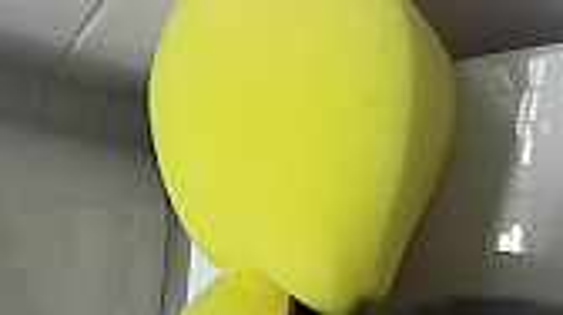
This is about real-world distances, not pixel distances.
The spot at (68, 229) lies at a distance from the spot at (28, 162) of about 78 mm.
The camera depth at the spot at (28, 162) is 293 mm.
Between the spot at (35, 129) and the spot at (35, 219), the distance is 102 mm.
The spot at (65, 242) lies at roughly 303 mm from the camera.
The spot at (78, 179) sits 318 mm from the camera.
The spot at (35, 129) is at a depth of 320 mm.
